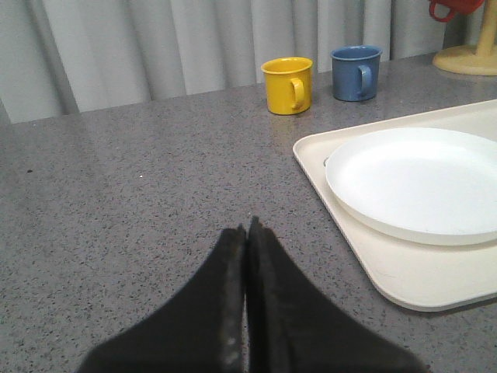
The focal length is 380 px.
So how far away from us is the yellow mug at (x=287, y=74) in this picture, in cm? 54.4cm.
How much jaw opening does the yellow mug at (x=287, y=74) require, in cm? 6.6cm.
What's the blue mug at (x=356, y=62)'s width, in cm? 6.6cm.
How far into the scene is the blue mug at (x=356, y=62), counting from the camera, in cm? 55.9cm.
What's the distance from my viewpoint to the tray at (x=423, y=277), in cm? 28.1cm.
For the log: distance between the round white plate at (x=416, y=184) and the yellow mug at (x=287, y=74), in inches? 9.8in.
